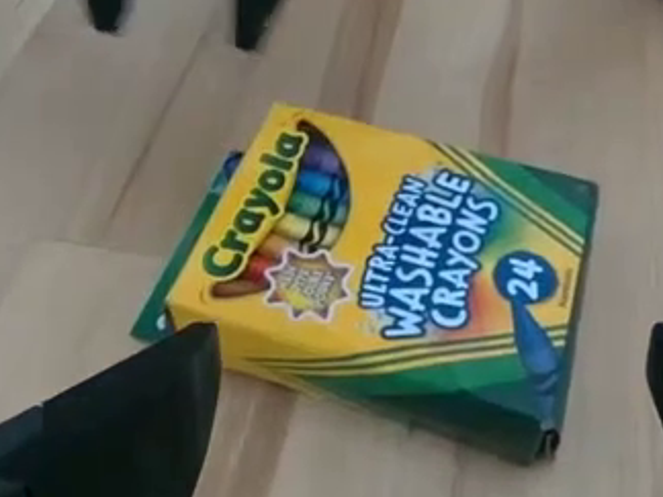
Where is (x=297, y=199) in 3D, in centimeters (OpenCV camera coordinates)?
(-0.9, -1.3, 18.0)

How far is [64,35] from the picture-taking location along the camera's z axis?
0.260m

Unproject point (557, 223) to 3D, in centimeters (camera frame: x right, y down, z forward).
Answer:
(6.0, -0.7, 17.2)

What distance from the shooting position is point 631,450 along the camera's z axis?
0.165m

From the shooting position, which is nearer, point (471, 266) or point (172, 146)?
point (471, 266)

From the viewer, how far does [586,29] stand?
0.803ft

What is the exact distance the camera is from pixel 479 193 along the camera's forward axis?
0.586ft

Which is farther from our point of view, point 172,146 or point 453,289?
point 172,146

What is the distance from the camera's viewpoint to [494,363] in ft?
0.501

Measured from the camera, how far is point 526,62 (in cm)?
23.8

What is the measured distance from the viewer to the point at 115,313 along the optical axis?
0.642 feet

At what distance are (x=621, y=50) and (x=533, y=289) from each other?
5.00 inches

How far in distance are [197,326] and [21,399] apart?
0.104 m

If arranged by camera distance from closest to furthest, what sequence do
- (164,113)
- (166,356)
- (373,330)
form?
(166,356), (373,330), (164,113)

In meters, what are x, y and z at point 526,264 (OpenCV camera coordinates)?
(0.050, 0.004, 0.166)

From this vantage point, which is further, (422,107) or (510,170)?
(422,107)

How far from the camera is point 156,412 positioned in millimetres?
84

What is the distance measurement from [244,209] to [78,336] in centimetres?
6.2

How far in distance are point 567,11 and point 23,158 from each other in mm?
207

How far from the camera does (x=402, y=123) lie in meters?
0.226

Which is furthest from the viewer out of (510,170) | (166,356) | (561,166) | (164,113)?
(164,113)

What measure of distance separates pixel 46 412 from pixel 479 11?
0.748ft

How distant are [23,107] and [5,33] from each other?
4.3 centimetres
